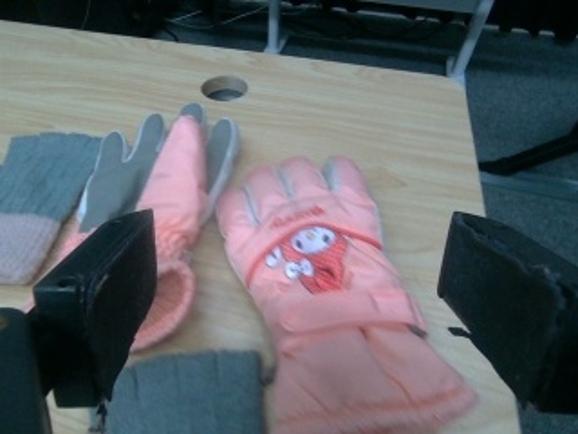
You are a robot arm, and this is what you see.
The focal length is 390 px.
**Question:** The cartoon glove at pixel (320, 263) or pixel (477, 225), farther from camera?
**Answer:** Farther: the cartoon glove at pixel (320, 263)

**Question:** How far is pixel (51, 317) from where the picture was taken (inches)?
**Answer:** Around 2.4 in.

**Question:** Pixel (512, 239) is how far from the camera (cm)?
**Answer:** Close to 8.3 cm.

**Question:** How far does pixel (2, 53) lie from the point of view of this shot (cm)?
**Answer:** I'd estimate 44.1 cm.

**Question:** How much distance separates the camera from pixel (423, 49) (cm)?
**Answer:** About 180.1 cm from the camera.

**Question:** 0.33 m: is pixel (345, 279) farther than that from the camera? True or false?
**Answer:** False

